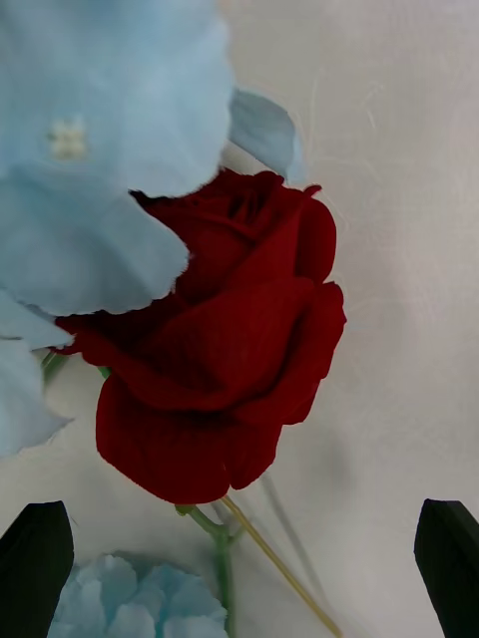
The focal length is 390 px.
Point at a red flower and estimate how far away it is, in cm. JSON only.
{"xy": [204, 389], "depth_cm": 9.2}
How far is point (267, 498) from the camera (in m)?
0.164
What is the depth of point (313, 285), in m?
0.099
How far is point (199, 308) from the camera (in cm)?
8.0
